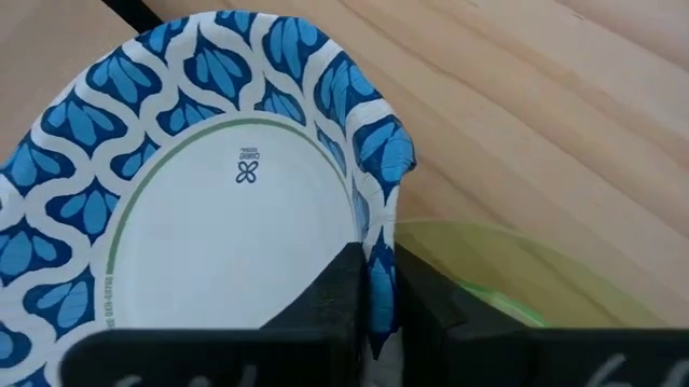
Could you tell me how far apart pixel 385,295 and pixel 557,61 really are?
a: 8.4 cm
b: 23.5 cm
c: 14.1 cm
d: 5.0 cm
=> c: 14.1 cm
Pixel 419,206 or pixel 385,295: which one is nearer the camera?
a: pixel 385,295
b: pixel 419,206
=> a: pixel 385,295
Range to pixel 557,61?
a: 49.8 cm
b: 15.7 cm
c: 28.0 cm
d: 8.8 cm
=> b: 15.7 cm
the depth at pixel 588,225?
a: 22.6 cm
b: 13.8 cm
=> b: 13.8 cm
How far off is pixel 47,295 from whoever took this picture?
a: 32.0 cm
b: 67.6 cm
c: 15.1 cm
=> c: 15.1 cm
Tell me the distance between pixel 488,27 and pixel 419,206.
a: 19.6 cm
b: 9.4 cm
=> b: 9.4 cm
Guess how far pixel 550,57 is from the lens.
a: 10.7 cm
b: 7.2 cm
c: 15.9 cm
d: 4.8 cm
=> c: 15.9 cm
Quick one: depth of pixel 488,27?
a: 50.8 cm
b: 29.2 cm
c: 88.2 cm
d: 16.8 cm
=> d: 16.8 cm
